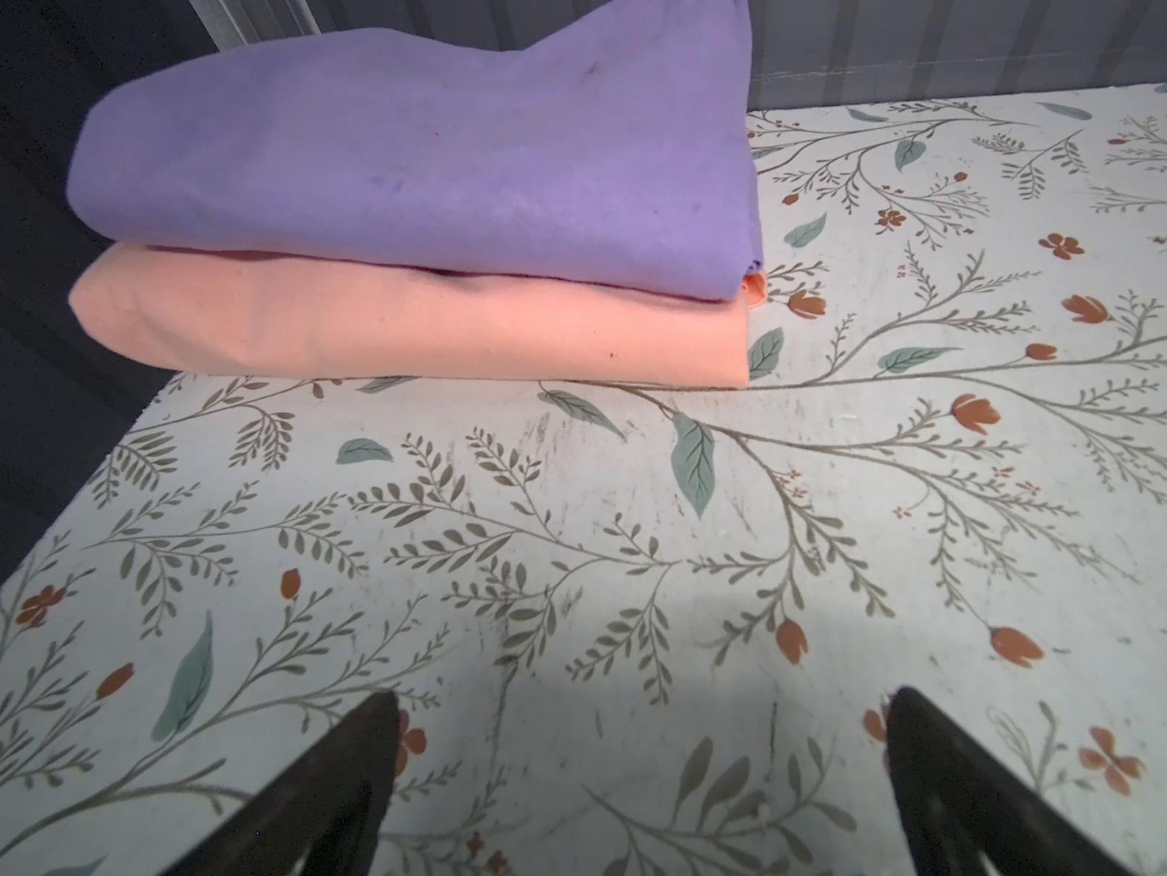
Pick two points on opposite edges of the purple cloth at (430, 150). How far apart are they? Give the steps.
True span: about 22.5 cm
Edges: (75, 150), (748, 150)
Apparent span = 748 - 75 = 673 px
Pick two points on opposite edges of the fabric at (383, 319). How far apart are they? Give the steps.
True span: about 25.0 cm
Edges: (70, 303), (746, 338)
Apparent span = sqrt((746 - 70)^2 + (338 - 303)^2) = 677 px
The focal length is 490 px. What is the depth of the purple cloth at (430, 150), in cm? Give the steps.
Depth = focal length * true span / apparent span = 490 * 22.5 / 673 = 16.4 cm
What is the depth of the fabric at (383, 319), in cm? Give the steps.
Depth = focal length * true span / apparent span = 490 * 25.0 / 677 = 18.1 cm
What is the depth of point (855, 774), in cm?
11.6
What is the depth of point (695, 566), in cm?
14.8
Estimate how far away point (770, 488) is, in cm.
16.0
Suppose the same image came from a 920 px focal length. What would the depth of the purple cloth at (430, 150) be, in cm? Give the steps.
Depth = focal length * true span / apparent span = 920 * 22.5 / 673 = 30.8 cm
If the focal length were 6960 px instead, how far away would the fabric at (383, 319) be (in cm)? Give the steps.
Depth = focal length * true span / apparent span = 6960 * 25.0 / 677 = 257.0 cm
